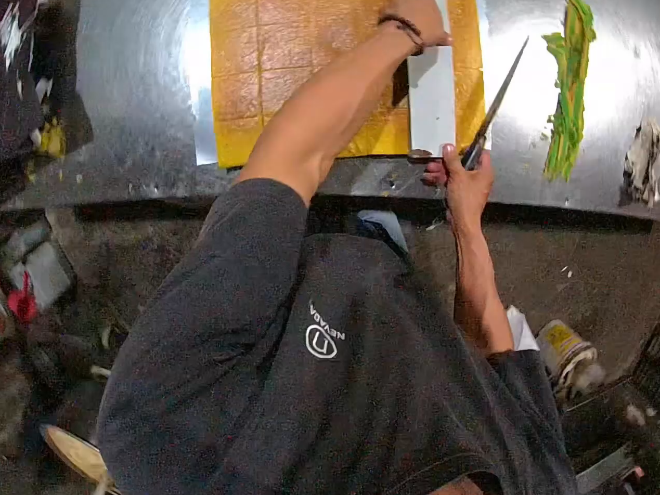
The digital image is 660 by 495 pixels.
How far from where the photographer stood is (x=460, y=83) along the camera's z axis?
1.356ft

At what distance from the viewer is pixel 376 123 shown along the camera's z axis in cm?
44.2

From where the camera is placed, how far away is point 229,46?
0.38 meters

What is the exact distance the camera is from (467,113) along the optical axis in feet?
1.41

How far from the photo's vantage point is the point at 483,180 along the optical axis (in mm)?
417

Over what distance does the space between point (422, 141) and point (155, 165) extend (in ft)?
1.40

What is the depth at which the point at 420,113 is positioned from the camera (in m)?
0.42

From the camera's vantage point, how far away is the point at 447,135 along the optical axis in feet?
1.42

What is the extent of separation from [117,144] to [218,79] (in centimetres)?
21.7

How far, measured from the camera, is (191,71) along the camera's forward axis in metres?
0.41

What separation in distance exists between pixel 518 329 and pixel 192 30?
1.86m

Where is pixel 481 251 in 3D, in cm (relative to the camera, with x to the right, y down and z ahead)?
(20.8, 0.6, 40.6)

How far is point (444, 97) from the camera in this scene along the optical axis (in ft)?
1.35

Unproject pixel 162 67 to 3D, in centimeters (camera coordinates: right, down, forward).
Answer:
(-27.0, -28.7, 40.1)

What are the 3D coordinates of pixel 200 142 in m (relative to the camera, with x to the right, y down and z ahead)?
(-0.204, -0.164, 0.456)

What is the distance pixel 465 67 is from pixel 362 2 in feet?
0.61
